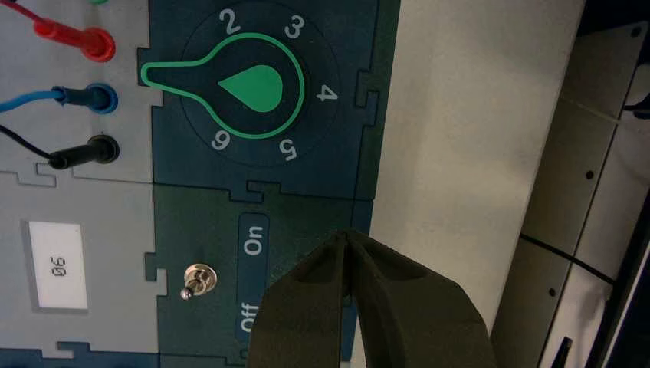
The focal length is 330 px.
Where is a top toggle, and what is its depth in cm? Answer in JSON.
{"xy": [199, 278], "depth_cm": 17.2}
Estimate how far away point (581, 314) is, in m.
0.372
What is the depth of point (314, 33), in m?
0.149
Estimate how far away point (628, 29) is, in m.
0.330
